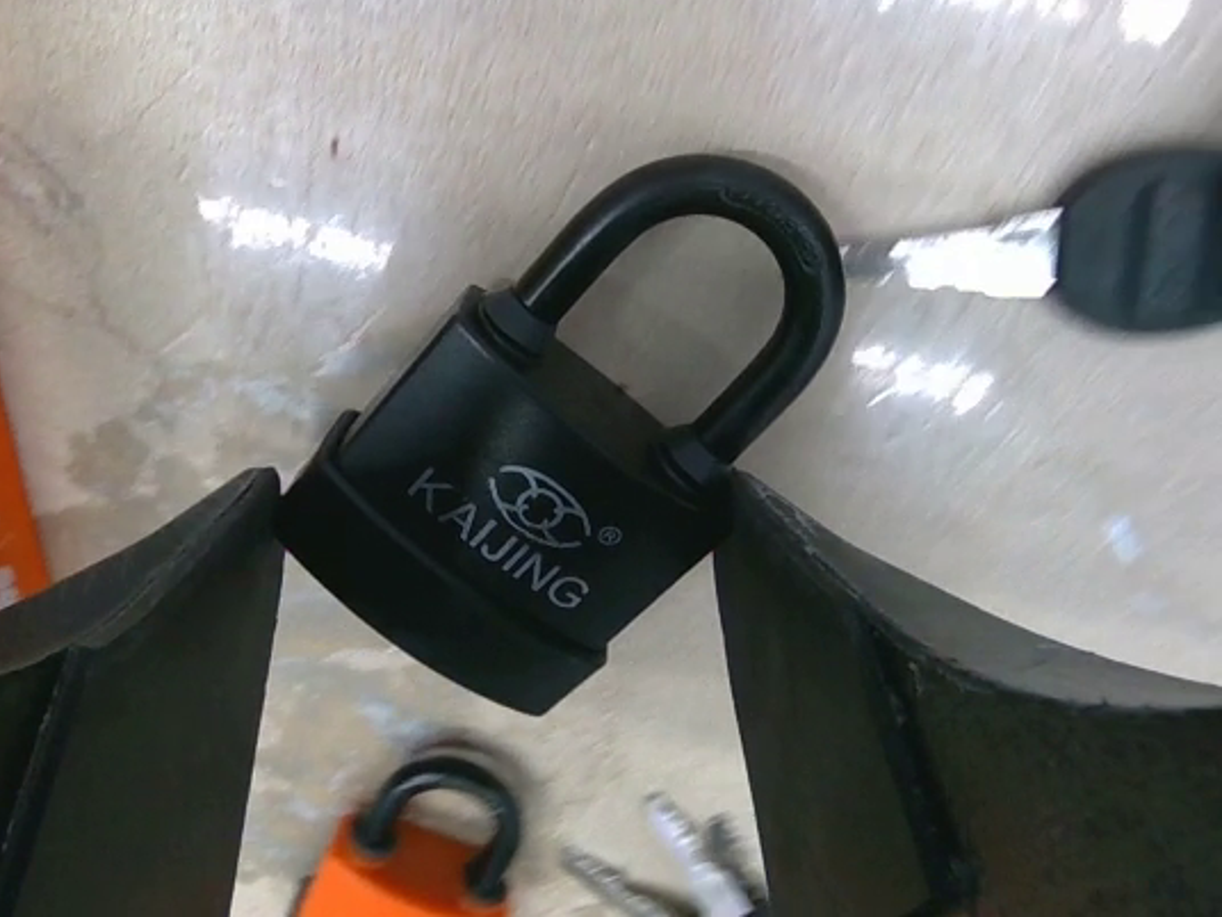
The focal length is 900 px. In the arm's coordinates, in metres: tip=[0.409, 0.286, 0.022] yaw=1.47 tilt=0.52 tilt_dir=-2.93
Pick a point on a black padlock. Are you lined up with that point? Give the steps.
Black padlock: at (504, 507)
Where the gripper would land: (502, 491)
Error right in the image ~ 0.004 m
Error up in the image ~ 0.009 m
Image right, in the arm's axes = (cos(yaw), sin(yaw)) = (cos(1.47), sin(1.47)) = (0.101, 0.995)
Image up, in the arm's axes = (-sin(yaw), cos(yaw)) = (-0.995, 0.101)
Move = error right * image right + error up * image up = 0.004 * (0.101, 0.995) + 0.009 * (-0.995, 0.101) = (-0.009, 0.005) m
Goal = tip + move = (0.409, 0.286) + (-0.009, 0.005) = (0.400, 0.291) m
Distance to move = sqrt((-0.009)**2 + 0.005**2) = 0.010 m
Lined up (within 0.02 m)? 0.010 < 0.02, so yes
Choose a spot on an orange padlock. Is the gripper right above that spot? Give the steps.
Orange padlock: at (388, 865)
Where the gripper would land: (502, 491)
Error right in the image ~ -0.025 m
Error up in the image ~ -0.093 m
Image right, in the arm's axes = (cos(yaw), sin(yaw)) = (cos(1.47), sin(1.47)) = (0.101, 0.995)
Image up, in the arm's axes = (-sin(yaw), cos(yaw)) = (-0.995, 0.101)
Move = error right * image right + error up * image up = -0.025 * (0.101, 0.995) + (-0.093) * (-0.995, 0.101) = (0.090, -0.034) m
Goal = tip + move = (0.409, 0.286) + (0.090, -0.034) = (0.499, 0.252) m
Distance to move = sqrt(0.090**2 + (-0.034)**2) = 0.096 m
Lined up (within 0.02 m)? 0.096 >= 0.02, so no
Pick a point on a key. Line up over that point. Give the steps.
Key: at (1127, 249)
Where the gripper would land: (502, 491)
Error right in the image ~ 0.086 m
Error up in the image ~ 0.045 m
Image right, in the arm's axes = (cos(yaw), sin(yaw)) = (cos(1.47), sin(1.47)) = (0.101, 0.995)
Image up, in the arm's axes = (-sin(yaw), cos(yaw)) = (-0.995, 0.101)
Move = error right * image right + error up * image up = 0.086 * (0.101, 0.995) + 0.045 * (-0.995, 0.101) = (-0.036, 0.090) m
Goal = tip + move = (0.409, 0.286) + (-0.036, 0.090) = (0.373, 0.376) m
Distance to move = sqrt((-0.036)**2 + 0.090**2) = 0.097 m
Lined up already (within 0.02 m)? 0.097 >= 0.02, so no
